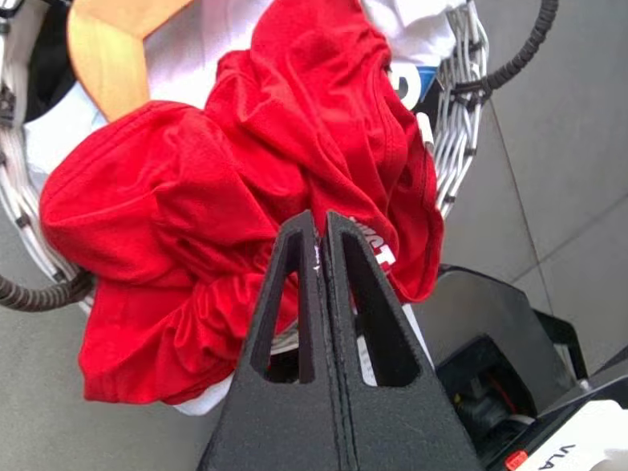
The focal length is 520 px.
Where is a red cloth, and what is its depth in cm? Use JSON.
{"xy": [172, 194], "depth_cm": 28.7}
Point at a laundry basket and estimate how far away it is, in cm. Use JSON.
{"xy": [16, 76], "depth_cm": 32.3}
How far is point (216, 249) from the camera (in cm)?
30.7
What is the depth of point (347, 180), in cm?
30.6
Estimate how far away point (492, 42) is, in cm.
87.1
